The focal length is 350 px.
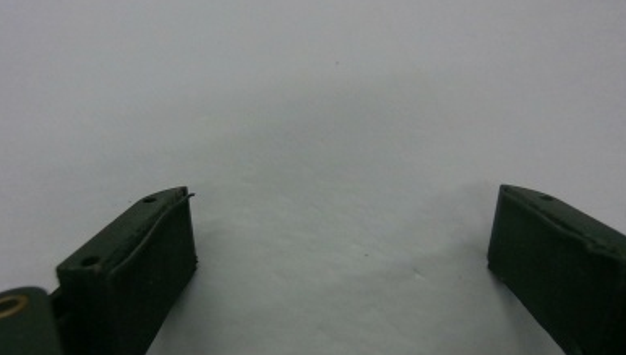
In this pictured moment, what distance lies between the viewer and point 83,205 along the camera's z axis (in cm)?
10.7

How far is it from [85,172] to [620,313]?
5.39 inches

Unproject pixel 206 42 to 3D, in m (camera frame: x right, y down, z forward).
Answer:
(-0.042, -0.054, 0.141)

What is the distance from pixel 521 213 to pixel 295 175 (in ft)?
0.206

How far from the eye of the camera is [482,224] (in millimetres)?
105

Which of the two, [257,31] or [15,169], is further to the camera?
[257,31]

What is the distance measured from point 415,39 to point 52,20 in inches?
5.96

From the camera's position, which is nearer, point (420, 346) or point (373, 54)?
point (420, 346)

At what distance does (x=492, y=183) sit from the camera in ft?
0.365

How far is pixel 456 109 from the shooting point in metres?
0.126

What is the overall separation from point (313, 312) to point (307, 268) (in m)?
0.012

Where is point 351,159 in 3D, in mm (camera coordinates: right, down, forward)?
(12, -6, 115)

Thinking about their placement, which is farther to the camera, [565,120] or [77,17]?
[77,17]

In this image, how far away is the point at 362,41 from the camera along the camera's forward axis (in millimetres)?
142

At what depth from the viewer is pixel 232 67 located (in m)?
0.134

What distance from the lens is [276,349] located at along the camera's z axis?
88 mm

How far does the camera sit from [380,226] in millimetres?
104

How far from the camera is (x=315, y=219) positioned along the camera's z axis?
0.105 m

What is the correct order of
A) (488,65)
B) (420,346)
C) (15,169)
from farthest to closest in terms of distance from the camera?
1. (488,65)
2. (15,169)
3. (420,346)

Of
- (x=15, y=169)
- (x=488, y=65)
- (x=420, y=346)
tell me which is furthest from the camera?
(x=488, y=65)

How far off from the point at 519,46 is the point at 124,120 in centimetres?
15.5

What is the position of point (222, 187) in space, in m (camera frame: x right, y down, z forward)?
(-0.028, 0.003, 0.110)

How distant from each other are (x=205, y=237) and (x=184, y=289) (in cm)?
1.5
